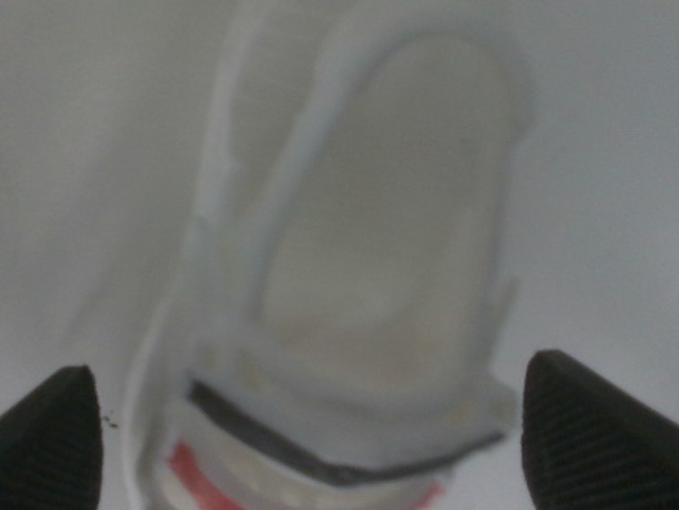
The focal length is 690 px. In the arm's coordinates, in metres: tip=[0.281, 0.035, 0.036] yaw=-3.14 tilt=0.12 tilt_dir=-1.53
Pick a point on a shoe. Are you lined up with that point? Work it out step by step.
Shoe: at (364, 255)
Going straight down, the gripper lands at: (319, 346)
Offset right in the picture ≈ 0.010 m
Offset up in the picture ≈ 0.019 m
Picture right, in the arm's axes = (cos(yaw), sin(yaw)) = (cos(-3.14), sin(-3.14)) = (-1.000, -0.002)
Picture up, in the arm's axes = (-sin(yaw), cos(yaw)) = (0.002, -1.000)
Move = offset right · picture right + offset up · picture up = 0.010 · (-1.000, -0.002) + 0.019 · (0.002, -1.000) = (-0.010, -0.019) m
New position = tip + move = (0.281, 0.035) + (-0.010, -0.019) = (0.271, 0.016) m
Distance to move = √((-0.010)² + (-0.019)²) = 0.021 m
Lined up (within 0.02 m)? 0.021 ≥ 0.02, so no
